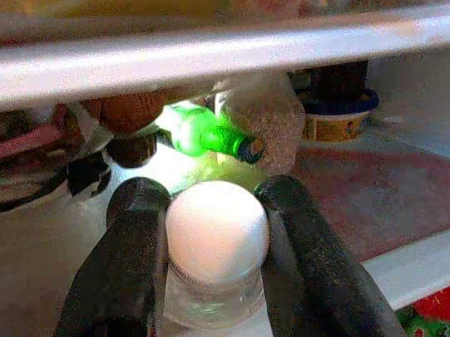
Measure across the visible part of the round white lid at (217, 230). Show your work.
Physical size ≈ 2.5 cm
Edges: (212, 182), (223, 285)
Apparent size = √((223 - 212)² + (285 - 182)²) = 104 px
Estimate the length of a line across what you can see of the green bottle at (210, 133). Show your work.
Physical size ≈ 5.3 cm
Edges: (200, 155), (218, 119)
Apparent size = √((218 - 200)² + (155 - 119)²) = 40 px
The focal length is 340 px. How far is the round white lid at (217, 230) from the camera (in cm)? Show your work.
Depth = focal length · physical size / apparent size = 340 · 2.5 / 104 = 8.2 cm
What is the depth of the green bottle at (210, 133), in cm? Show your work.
Depth = focal length · physical size / apparent size = 340 · 5.3 / 40 = 45.0 cm
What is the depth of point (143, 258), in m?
0.065
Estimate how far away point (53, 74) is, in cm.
7.3
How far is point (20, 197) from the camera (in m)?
0.336
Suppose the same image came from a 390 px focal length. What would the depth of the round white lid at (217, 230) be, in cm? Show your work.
Depth = focal length · physical size / apparent size = 390 · 2.5 / 104 = 9.4 cm
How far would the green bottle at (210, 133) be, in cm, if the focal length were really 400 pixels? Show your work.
Depth = focal length · physical size / apparent size = 400 · 5.3 / 40 = 53.0 cm
